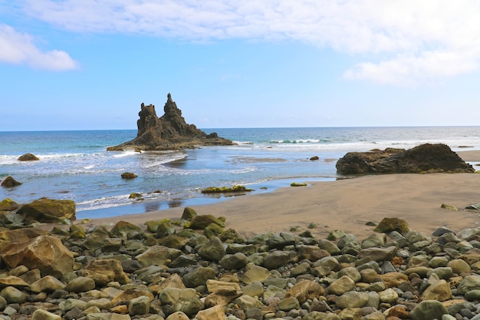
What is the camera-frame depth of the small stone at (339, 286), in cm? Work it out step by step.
Opposite edges: (326, 292), (353, 280)
Physical size parallel to the image plane ~ 36.4 cm
Apparent size = sqrt((353 - 326)**2 + (292 - 280)**2) = 30 px
Focal length ~ 370 px
Distance = focal length * physical size / apparent size = 370 * 36.4 / 30 = 448.9 cm
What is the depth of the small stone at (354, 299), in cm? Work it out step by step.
Opposite edges: (335, 301), (368, 298)
Physical size parallel to the image plane ~ 38.0 cm
Apparent size = sqrt((368 - 335)**2 + (301 - 298)**2) = 33 px
Distance = focal length * physical size / apparent size = 370 * 38.0 / 33 = 426.1 cm
